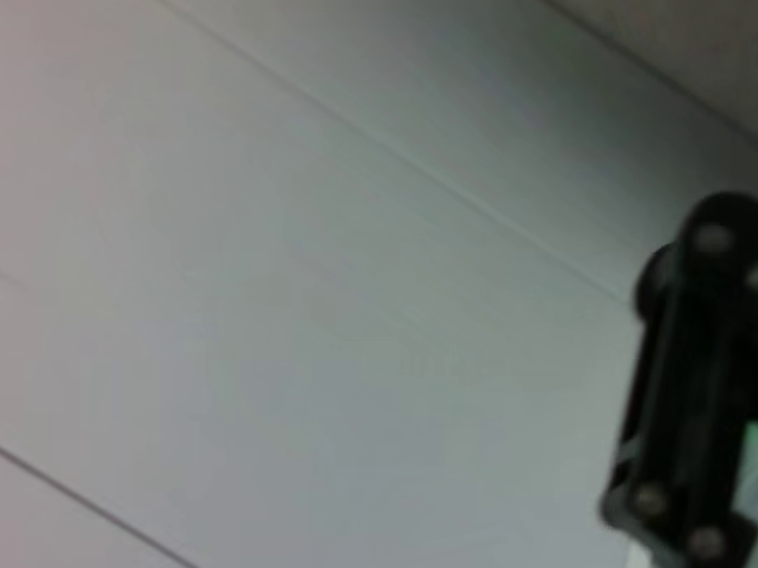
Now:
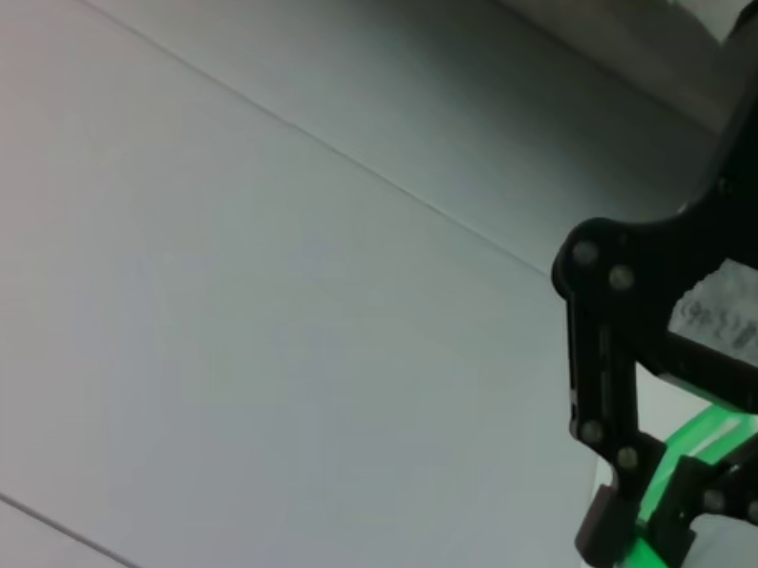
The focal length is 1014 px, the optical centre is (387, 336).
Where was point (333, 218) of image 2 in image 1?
[384, 218]
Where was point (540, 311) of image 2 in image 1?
[588, 322]
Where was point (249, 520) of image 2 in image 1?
[291, 517]
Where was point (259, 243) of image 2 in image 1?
[310, 239]
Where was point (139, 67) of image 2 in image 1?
[198, 59]
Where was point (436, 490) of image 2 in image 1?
[478, 497]
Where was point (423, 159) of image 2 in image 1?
[476, 163]
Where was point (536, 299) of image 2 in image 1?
[585, 310]
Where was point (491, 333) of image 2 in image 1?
[539, 341]
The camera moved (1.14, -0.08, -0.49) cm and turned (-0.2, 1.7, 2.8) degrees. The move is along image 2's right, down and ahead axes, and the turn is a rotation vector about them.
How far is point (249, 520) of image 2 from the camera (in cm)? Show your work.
Same point in image 1: (291, 517)
Lens distortion: small
Without the rotation = (291, 517) rotated by (0.2, -1.7, -2.8) degrees = (270, 519)
Parallax in x = 270 - 249 = 21 px
Pixels from centre = 270 - 387 = -117 px
Depth = (focal length * move right - pixels from centre * move ahead) / parallax = (1014 * 1.14 - (-117) * (-0.49)) / 21 = (1155.96 - 57.33) / 21 = 1098.63 / 21 = 52.3 cm
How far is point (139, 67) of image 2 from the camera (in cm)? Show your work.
Same point in image 1: (198, 59)
Lens distortion: small
Without the rotation = (198, 59) rotated by (0.2, -1.7, -2.8) degrees = (153, 64)
Parallax in x = 153 - 139 = 14 px
Pixels from centre = 153 - 387 = -234 px
Depth = (focal length * move right - pixels from centre * move ahead) / parallax = (1014 * 1.14 - (-234) * (-0.49)) / 14 = (1155.96 - 114.66) / 14 = 1041.3 / 14 = 74.4 cm
